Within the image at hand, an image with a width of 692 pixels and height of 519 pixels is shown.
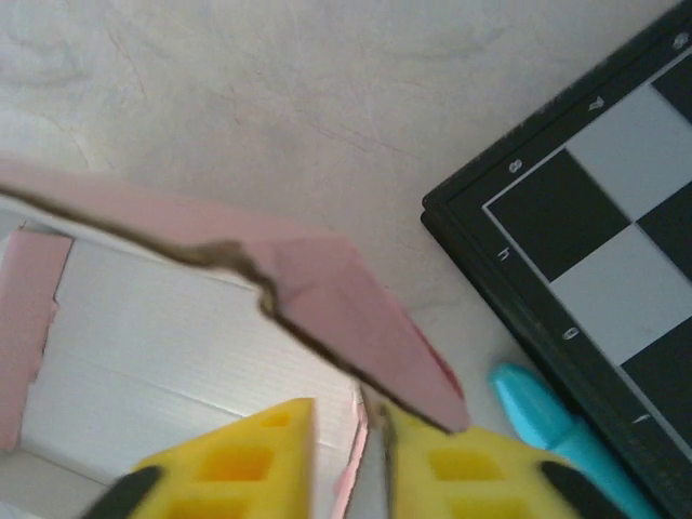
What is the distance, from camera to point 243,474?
7.3 centimetres

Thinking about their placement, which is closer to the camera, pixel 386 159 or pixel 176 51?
pixel 386 159

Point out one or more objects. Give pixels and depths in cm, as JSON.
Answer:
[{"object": "checkered board", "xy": [606, 238], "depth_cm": 16.5}, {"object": "blue pen", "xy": [546, 424], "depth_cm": 17.7}]

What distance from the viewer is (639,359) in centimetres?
16.0

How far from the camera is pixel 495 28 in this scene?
8.64 inches

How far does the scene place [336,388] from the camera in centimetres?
21.5

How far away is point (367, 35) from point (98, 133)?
6.66 inches

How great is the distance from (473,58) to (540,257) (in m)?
0.117

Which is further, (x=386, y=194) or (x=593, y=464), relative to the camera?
(x=386, y=194)

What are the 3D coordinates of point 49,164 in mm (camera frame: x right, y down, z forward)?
(-180, -59, 259)

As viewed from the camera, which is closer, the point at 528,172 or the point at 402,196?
the point at 528,172

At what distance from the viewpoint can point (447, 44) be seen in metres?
0.223

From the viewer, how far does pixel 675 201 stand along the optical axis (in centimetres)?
16.2

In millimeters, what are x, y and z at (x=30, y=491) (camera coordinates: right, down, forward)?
(-170, 126, 231)

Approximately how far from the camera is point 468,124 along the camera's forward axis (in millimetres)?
218

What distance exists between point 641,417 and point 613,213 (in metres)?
0.078

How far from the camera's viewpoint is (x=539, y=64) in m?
0.214

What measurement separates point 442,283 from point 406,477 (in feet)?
0.525
